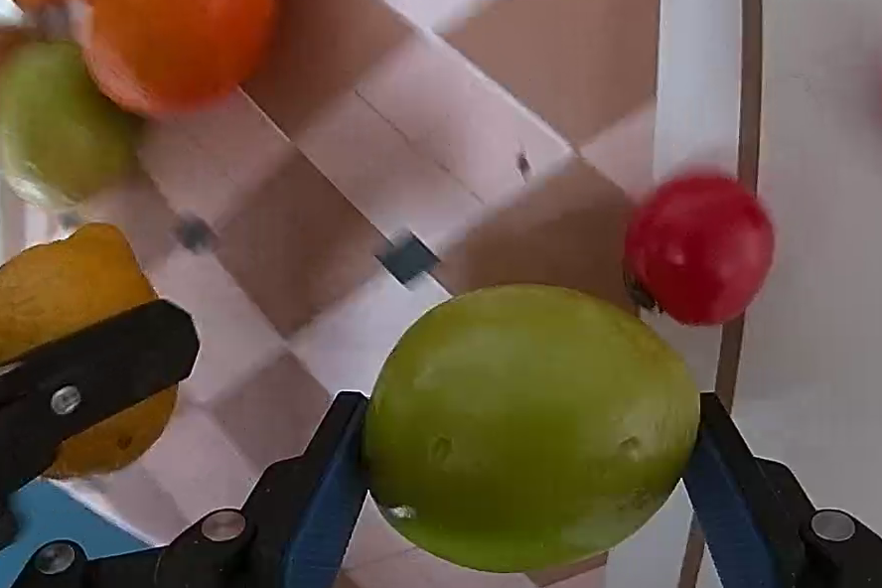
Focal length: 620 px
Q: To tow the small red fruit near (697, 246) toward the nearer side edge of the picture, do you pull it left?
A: no
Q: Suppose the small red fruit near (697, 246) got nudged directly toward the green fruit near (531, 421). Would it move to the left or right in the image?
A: left
